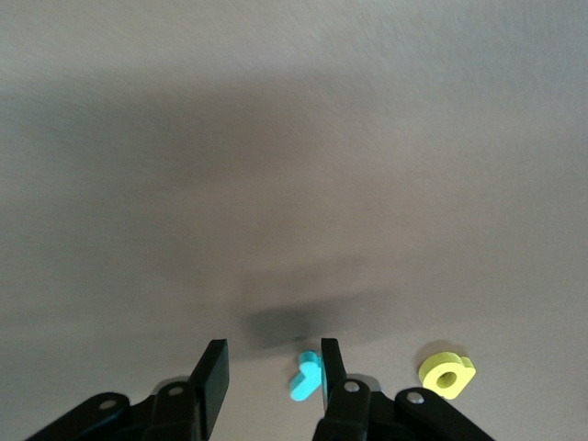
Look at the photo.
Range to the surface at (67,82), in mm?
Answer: 123 millimetres
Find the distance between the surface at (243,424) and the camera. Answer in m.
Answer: 0.20 metres
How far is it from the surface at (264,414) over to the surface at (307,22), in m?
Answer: 0.19 metres
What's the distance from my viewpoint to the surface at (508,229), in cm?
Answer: 16 centimetres
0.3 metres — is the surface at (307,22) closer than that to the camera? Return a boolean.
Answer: true
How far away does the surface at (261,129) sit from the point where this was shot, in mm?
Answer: 135 millimetres
